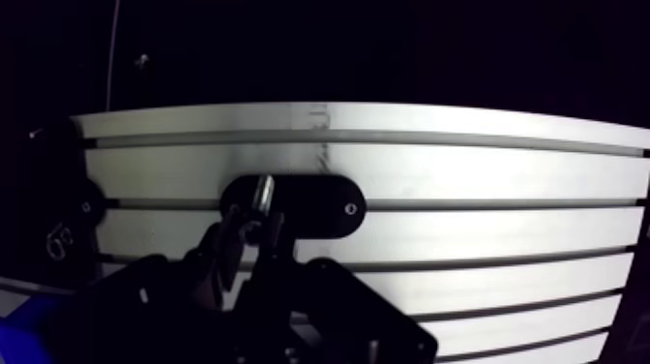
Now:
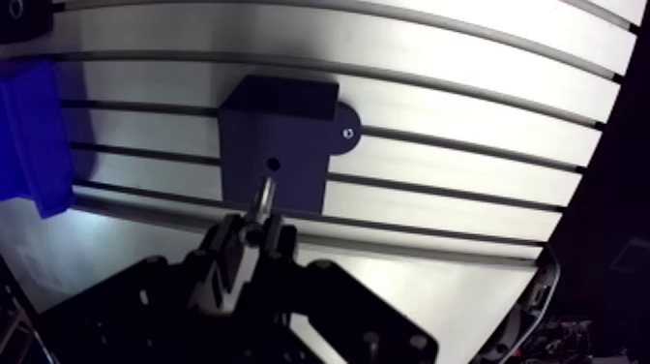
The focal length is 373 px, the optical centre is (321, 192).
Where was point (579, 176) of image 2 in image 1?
[606, 334]
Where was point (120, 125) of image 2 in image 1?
out of view
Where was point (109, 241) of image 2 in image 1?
out of view
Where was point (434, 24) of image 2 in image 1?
[487, 263]
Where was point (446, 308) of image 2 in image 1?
out of view
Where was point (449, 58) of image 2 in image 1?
[501, 289]
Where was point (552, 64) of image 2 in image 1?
[581, 262]
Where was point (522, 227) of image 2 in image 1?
out of view
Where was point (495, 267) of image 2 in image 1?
out of view
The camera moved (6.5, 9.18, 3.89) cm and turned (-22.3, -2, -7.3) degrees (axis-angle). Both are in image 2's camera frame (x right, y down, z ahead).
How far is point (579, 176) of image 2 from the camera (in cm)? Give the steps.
Same point in image 1: (606, 334)
Lens distortion: too large to triangulate
Depth by eye ≈ 30.7 cm
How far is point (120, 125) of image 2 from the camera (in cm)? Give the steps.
Same point in image 1: out of view, so can't triangulate
Depth by eye ≈ 31.6 cm
